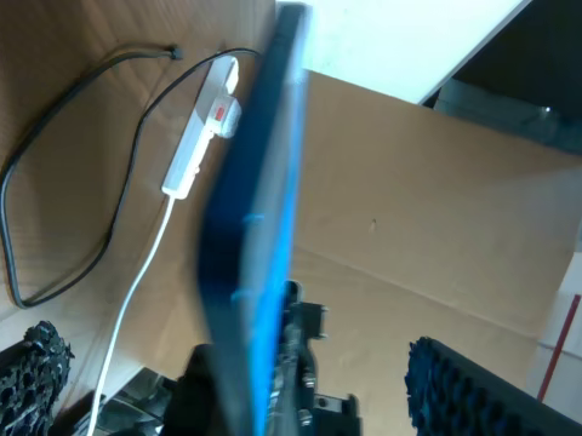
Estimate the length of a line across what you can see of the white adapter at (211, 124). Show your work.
Actual size ≈ 20.1 cm
Edges: (181, 199), (237, 61)
Apparent size = √((237 − 181)² + (199 − 61)²) = 149 px
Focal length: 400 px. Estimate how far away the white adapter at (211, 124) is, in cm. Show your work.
Distance = focal length × actual size / apparent size = 400 × 20.1 / 149 = 54.0 cm
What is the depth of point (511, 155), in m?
0.856
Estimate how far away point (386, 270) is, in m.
0.891
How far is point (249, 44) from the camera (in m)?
0.672
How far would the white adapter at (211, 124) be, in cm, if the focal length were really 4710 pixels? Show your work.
Distance = focal length × actual size / apparent size = 4710 × 20.1 / 149 = 635.4 cm
